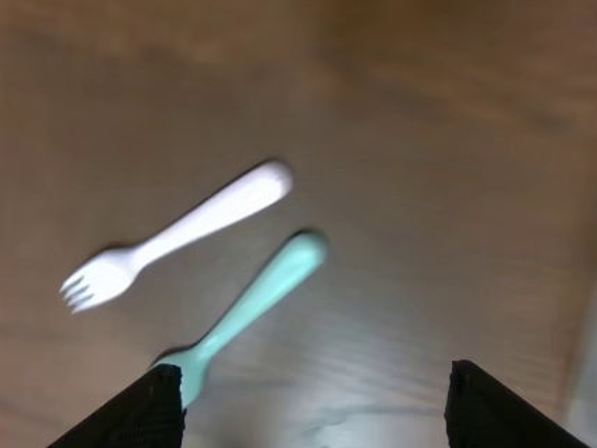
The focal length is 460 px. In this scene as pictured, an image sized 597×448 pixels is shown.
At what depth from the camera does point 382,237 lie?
0.266m

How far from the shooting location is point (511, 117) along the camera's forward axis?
247mm

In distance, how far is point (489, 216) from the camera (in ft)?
0.850

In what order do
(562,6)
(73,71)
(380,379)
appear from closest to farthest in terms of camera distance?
(562,6)
(73,71)
(380,379)

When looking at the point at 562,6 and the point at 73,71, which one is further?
the point at 73,71

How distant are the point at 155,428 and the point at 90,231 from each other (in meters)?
0.224

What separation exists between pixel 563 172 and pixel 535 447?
0.231 m

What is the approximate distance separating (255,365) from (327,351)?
0.046m

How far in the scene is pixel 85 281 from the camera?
0.284 meters

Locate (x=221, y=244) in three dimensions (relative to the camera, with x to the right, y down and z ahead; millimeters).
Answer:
(-46, 12, 274)

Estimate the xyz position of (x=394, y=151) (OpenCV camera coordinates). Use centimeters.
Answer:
(5.4, -4.1, 25.6)

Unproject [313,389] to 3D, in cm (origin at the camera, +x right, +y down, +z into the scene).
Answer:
(1.0, 10.5, 28.9)

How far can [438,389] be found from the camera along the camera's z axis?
282 mm

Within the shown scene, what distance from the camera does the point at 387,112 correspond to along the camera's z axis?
9.92 inches

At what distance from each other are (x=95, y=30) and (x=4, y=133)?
0.083 metres

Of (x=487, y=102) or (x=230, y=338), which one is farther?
(x=230, y=338)

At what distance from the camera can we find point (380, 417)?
0.949 ft

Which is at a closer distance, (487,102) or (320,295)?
(487,102)

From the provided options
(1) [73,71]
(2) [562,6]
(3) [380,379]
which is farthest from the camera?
(3) [380,379]

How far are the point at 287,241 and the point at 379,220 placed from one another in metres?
0.055

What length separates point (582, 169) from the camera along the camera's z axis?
0.819ft

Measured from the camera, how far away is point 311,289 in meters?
0.276

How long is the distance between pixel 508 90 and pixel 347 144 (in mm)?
92
